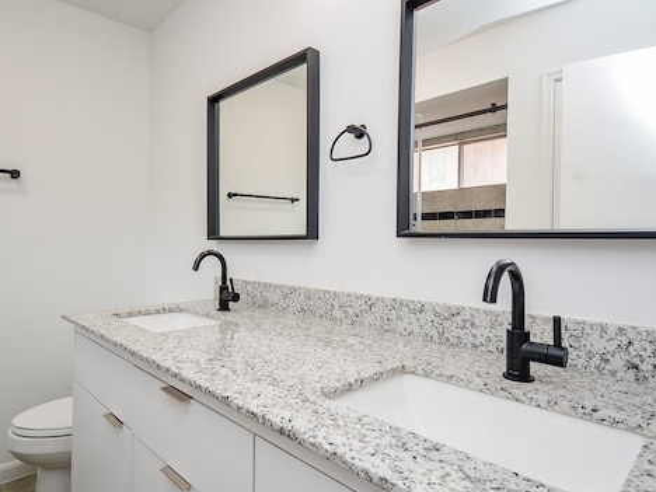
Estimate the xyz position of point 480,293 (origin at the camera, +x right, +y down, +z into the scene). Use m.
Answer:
(0.37, 0.12, 1.06)

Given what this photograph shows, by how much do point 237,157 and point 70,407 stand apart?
1365 millimetres

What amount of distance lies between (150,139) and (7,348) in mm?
1390

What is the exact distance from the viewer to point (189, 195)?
2083 mm

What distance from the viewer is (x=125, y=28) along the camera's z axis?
2.30 metres

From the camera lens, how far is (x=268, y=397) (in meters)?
0.68

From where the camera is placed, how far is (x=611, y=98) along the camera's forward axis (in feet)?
2.93

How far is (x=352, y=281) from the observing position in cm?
133

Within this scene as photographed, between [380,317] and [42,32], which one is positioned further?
[42,32]

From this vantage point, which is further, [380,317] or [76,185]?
[76,185]

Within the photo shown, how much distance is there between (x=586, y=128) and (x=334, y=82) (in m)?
0.77

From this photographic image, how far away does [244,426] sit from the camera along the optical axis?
2.23 feet

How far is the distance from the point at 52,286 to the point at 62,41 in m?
1.32

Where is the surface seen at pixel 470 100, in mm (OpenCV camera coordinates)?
(353, -368, 1088)

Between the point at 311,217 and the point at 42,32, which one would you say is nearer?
the point at 311,217

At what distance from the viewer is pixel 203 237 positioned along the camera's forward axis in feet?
6.45

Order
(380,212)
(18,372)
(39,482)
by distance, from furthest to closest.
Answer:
(18,372)
(39,482)
(380,212)

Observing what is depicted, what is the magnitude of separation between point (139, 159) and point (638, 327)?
2.42m

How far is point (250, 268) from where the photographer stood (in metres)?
1.71

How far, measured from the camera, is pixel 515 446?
0.76m

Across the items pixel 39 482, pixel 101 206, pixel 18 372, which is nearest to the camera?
pixel 39 482

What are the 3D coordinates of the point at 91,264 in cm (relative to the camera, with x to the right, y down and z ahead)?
(-134, 10, 215)

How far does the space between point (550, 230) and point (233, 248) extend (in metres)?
1.24
